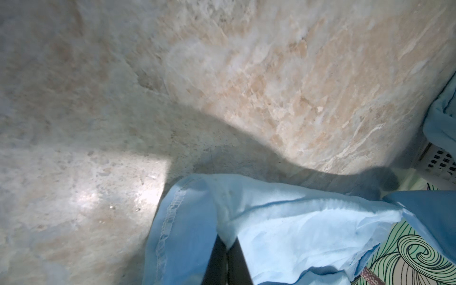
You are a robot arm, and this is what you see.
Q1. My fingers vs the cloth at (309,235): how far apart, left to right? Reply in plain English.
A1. My estimate is 11.0 cm to the right.

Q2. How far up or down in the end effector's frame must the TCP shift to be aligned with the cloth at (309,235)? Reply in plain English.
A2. Move the gripper 9.7 cm down.

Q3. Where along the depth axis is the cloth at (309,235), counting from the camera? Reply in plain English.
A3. I'd estimate 20.3 cm.

